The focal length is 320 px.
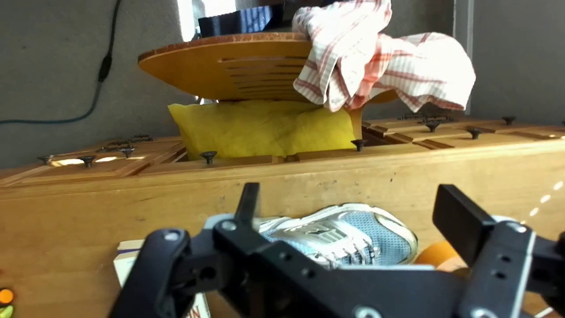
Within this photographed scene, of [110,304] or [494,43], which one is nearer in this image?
[110,304]

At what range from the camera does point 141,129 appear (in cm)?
120.3

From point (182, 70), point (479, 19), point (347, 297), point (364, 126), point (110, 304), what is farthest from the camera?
point (479, 19)

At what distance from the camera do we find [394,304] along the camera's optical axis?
83 mm

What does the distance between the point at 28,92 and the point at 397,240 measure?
1.335m

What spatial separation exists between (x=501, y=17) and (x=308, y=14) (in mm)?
899

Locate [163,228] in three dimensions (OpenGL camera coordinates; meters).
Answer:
(-0.191, -0.106, -0.509)

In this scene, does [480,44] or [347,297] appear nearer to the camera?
[347,297]

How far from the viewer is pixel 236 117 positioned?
0.722 metres

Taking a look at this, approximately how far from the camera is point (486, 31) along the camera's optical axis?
106.8 cm

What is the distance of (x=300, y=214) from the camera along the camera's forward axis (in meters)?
0.499

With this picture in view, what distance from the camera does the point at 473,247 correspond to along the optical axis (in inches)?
5.04

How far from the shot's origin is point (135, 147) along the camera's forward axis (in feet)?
2.917

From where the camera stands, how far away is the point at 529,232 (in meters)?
0.112

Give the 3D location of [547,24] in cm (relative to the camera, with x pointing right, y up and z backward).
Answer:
(68.5, 35.5, -84.8)

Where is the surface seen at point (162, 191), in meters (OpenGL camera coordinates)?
(-0.182, -0.045, -0.482)

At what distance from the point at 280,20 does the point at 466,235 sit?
104.2 cm

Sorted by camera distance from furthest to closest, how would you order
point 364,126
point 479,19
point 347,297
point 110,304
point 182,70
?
point 479,19, point 364,126, point 110,304, point 182,70, point 347,297

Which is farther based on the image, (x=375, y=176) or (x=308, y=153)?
(x=308, y=153)

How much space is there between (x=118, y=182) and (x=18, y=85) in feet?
3.338

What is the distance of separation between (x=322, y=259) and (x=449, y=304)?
334 mm

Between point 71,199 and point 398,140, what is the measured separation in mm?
643

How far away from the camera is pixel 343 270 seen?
9.7 cm
